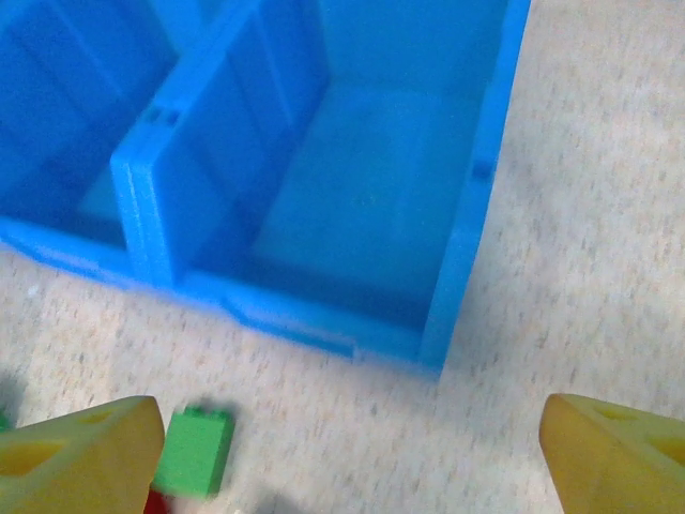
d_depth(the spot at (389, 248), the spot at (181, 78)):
6.7 centimeters.
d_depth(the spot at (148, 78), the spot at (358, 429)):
13.1 centimeters.
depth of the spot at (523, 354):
23.5 centimeters.
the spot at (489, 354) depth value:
23.7 centimeters.
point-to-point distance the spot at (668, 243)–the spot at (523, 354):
11.9 centimeters.
